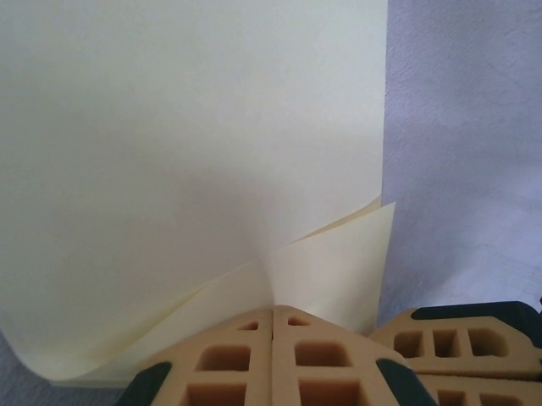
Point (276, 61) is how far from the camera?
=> 7.3cm
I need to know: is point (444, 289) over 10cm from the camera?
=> Yes
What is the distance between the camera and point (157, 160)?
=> 6.3cm
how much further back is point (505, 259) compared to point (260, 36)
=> 16.4cm
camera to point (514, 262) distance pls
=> 25.3cm
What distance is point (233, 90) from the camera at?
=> 6.8cm
